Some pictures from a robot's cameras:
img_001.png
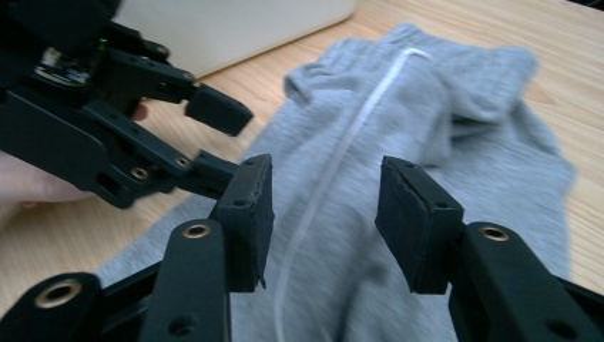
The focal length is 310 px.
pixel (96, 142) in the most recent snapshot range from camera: 120 millimeters.
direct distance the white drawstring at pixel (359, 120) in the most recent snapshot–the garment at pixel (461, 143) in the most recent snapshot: 77 millimeters.
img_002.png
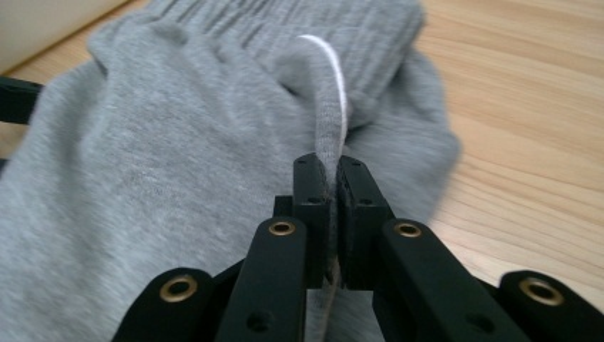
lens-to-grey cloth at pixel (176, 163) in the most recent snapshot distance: 131 millimeters.
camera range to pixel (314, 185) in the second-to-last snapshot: 164 millimeters.
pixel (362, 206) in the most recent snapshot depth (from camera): 76 millimeters.
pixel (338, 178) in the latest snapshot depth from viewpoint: 100 millimeters.
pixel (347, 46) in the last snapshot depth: 168 millimeters.
